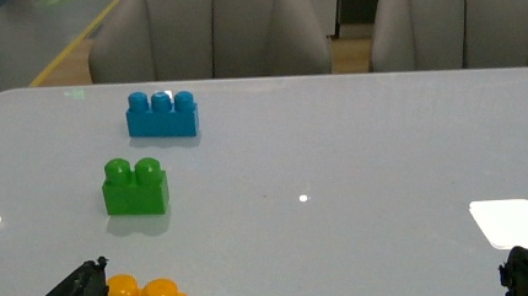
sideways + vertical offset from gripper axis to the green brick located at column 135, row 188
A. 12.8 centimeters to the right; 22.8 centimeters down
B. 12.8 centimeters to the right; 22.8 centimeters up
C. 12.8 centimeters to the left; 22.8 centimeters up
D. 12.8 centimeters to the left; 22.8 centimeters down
D

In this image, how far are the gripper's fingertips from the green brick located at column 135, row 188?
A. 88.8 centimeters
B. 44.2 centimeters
B

